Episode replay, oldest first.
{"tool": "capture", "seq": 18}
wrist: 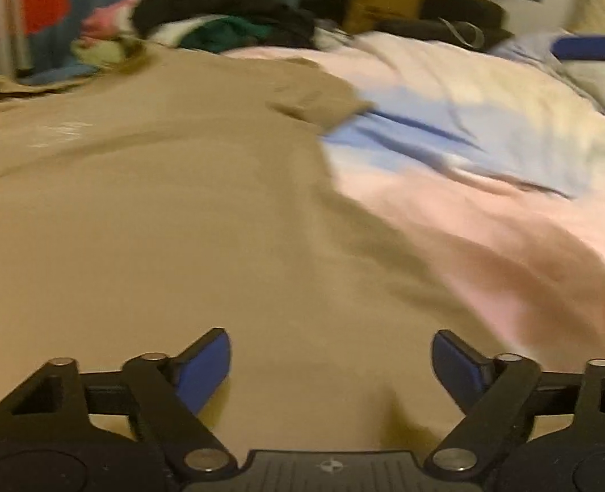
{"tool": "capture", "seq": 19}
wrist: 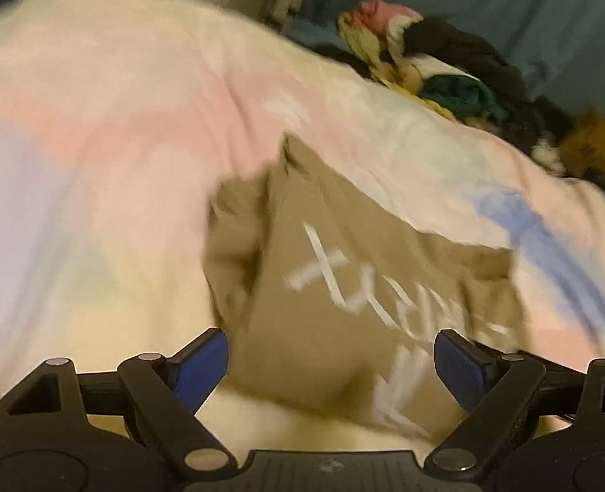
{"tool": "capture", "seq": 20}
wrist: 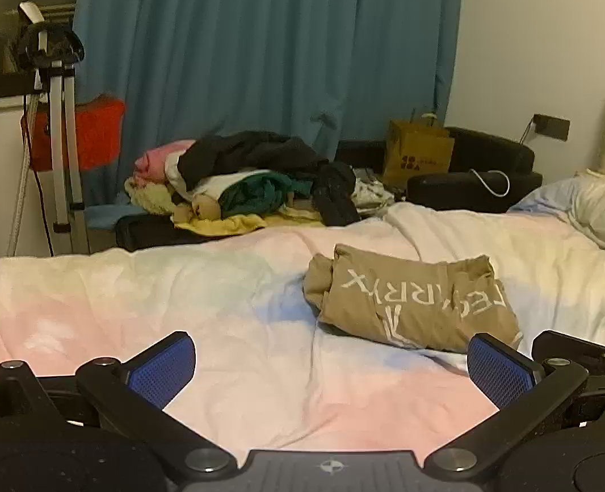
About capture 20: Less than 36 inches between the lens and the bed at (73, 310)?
Yes.
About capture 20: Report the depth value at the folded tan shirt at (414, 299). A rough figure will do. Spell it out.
Twenty-two inches.
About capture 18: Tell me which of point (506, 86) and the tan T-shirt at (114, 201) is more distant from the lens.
Point (506, 86).
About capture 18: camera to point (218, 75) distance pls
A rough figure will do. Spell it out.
Eighteen inches.
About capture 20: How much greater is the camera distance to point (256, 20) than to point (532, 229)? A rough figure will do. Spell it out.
Twenty-three inches.
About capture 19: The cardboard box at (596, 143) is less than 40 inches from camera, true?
No.
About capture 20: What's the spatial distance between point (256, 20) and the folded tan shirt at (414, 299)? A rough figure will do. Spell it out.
Fifty-six inches.
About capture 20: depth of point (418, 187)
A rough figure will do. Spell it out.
Fifty-one inches.
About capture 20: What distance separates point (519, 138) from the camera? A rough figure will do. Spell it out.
Sixty-five inches.
